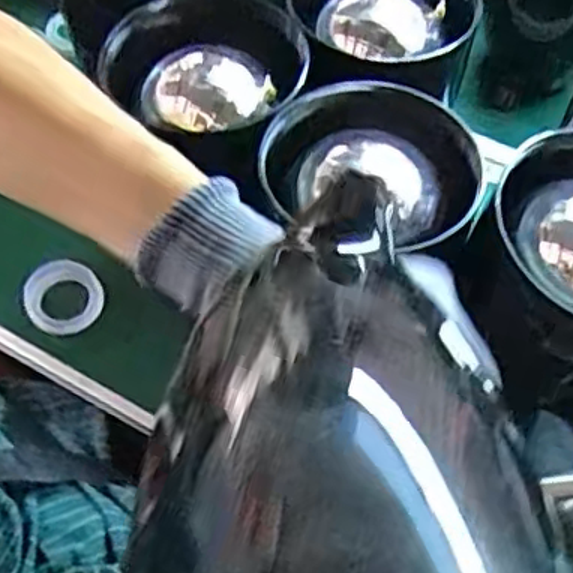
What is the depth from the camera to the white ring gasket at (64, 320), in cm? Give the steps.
Edges: (20, 298), (105, 298)
True span parallel to the image plane ≈ 6.4 cm
Apparent span = 105 - 20 = 85 px
Focal length ≈ 860 px
Distance from the camera = focal length × true span / apparent span = 860 × 6.4 / 85 = 64.8 cm
